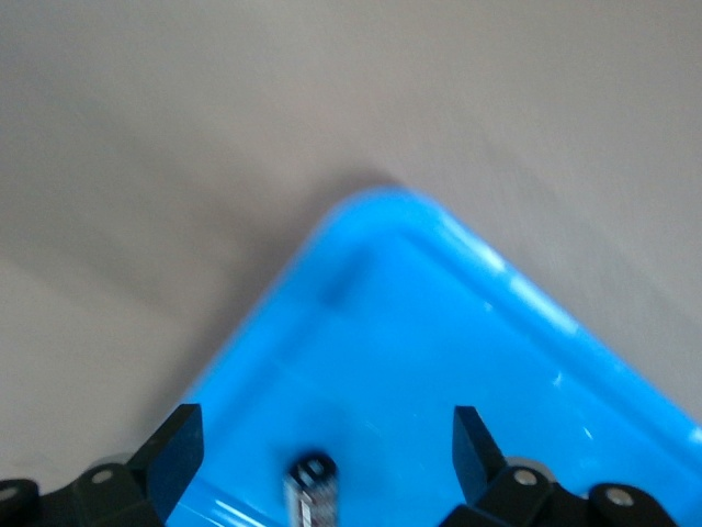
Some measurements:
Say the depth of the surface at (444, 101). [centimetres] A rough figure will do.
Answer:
About 19 centimetres.
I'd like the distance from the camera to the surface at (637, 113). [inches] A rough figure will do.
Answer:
8 inches, roughly.
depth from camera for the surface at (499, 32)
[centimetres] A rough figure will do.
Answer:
Somewhere near 19 centimetres.
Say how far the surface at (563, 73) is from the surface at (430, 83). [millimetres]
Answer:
The distance is about 61 millimetres.
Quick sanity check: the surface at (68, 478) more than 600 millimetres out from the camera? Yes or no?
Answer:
no
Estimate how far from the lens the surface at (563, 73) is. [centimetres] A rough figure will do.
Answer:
Depth: 19 centimetres.
